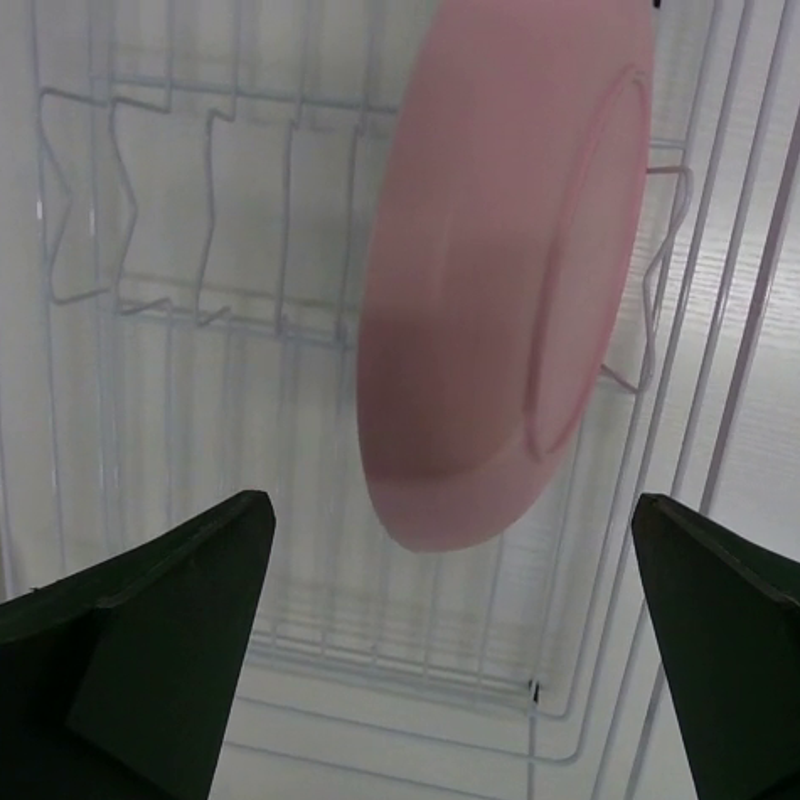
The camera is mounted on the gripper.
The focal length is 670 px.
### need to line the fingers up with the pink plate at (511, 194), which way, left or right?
right

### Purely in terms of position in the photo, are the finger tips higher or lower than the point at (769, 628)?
higher

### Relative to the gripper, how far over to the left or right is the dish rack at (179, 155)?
left by 13.4 centimeters

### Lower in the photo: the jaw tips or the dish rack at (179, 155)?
the jaw tips

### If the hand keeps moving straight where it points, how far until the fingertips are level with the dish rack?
about 23.2 centimeters

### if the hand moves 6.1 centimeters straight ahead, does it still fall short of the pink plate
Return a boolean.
false

